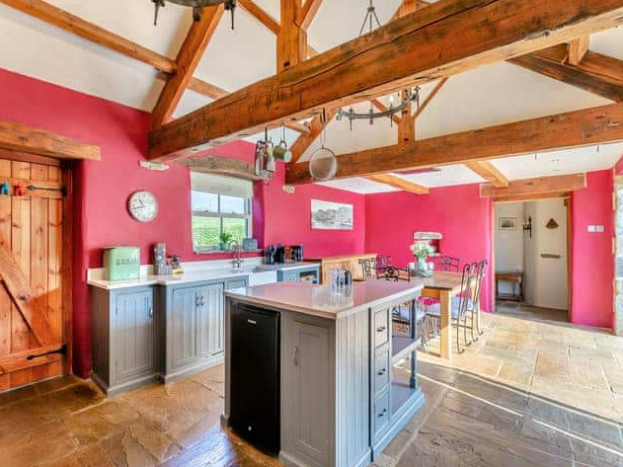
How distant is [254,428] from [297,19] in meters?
2.77

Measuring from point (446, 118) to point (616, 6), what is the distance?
2.51m

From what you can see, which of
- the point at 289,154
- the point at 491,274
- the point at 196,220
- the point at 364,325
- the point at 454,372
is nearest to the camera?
the point at 364,325

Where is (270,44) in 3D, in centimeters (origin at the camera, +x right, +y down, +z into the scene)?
(-42, -189, 311)

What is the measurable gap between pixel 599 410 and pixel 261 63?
4.32 meters

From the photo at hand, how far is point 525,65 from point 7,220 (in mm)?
4783

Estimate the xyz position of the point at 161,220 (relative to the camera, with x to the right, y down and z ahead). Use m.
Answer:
(-1.65, -0.14, 3.41)

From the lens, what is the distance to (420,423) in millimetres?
2267

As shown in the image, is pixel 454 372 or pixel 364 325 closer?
pixel 364 325

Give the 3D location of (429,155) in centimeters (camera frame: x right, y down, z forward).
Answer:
(132, -87, 346)

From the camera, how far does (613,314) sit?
446 cm

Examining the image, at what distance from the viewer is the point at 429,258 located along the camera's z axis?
20.9ft

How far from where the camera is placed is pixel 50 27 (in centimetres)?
233

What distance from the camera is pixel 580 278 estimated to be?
4.91 metres

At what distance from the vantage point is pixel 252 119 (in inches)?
89.4

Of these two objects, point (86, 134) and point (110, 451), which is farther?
point (86, 134)

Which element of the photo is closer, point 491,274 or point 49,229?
point 49,229

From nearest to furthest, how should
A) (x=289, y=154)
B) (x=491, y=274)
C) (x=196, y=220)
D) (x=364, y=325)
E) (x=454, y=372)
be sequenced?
(x=364, y=325), (x=289, y=154), (x=454, y=372), (x=196, y=220), (x=491, y=274)

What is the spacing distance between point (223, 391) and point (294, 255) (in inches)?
94.0

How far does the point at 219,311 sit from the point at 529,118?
3.68 metres

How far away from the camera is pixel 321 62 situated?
6.27 ft

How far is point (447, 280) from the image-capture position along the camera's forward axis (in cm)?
393

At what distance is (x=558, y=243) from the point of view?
20.2 ft
